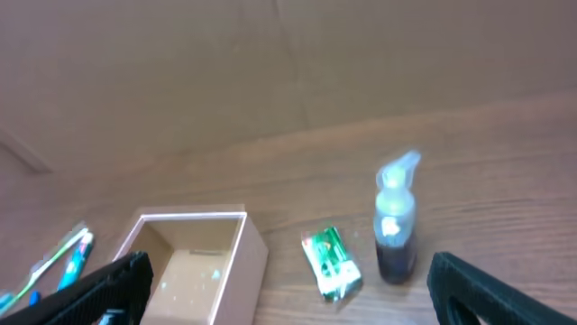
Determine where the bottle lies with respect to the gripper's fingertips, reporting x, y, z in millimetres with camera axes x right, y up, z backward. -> 120, -51, -224
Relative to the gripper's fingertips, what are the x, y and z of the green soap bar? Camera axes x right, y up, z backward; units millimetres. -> 68, -113, -288
